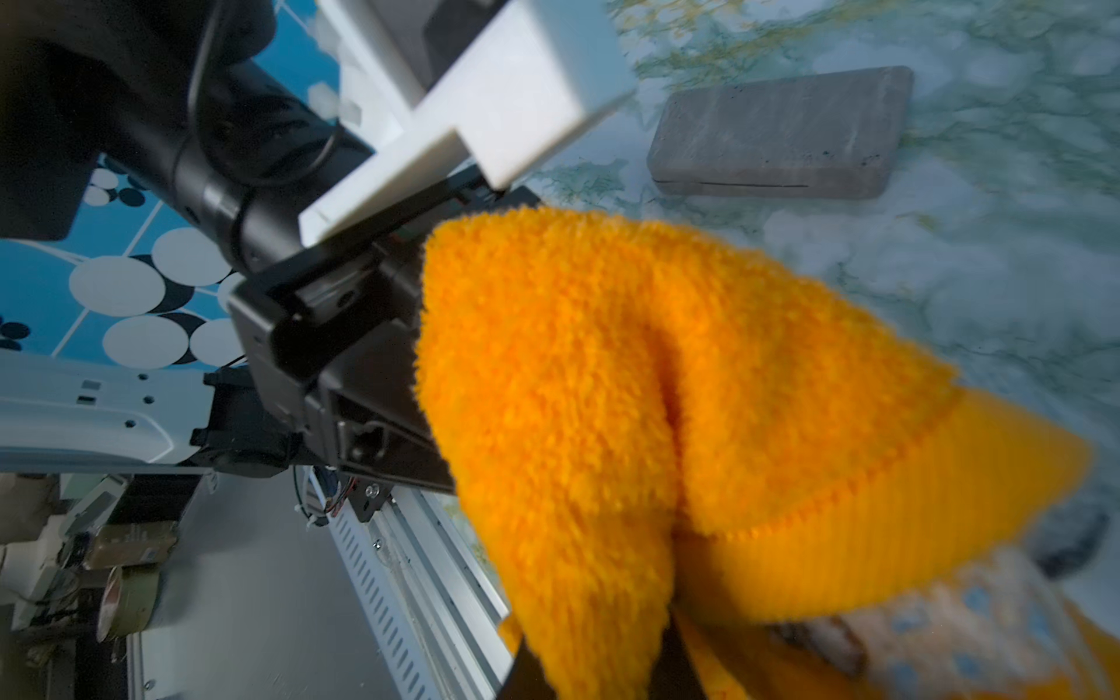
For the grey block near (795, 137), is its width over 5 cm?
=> Yep
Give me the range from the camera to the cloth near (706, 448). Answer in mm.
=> The cloth near (706, 448) sits about 54 mm away.
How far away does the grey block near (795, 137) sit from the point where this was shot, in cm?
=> That's 25.8 cm.
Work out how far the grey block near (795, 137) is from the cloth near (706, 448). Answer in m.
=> Around 0.276 m, point to point.
